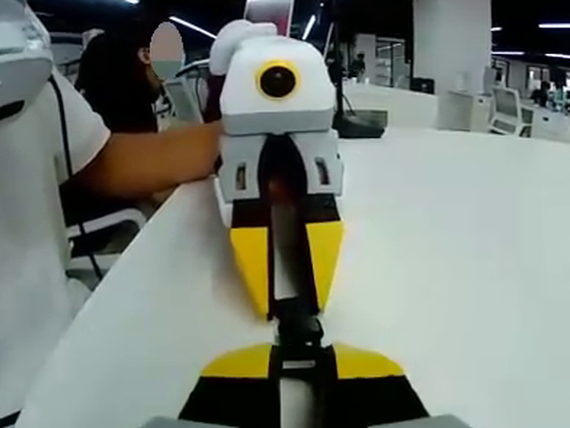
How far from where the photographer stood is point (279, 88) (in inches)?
6.62

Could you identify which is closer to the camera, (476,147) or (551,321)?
(551,321)

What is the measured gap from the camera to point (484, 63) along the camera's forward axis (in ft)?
11.112

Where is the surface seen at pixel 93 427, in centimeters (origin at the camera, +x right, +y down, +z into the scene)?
(-8.3, 8.9, 8.8)

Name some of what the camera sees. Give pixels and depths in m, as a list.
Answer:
- buckle (297, 337): 0.133 m
- seated person (141, 64): 0.723 m

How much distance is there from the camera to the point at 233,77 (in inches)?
6.59

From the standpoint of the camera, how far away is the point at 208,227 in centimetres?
24.7

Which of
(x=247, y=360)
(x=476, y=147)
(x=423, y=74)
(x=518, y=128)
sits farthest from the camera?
(x=423, y=74)

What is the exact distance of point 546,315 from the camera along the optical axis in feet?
0.401

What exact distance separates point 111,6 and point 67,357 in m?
5.746

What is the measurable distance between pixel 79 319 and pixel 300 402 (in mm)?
137

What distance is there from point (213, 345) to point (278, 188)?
0.115 metres

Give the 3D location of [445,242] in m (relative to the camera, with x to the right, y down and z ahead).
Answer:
(0.117, 0.021, 0.204)

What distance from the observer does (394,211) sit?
0.253 meters

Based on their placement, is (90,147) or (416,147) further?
(416,147)

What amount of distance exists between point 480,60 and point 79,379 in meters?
4.935

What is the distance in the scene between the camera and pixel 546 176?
0.333 meters

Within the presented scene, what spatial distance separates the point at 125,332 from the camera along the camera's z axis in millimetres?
142
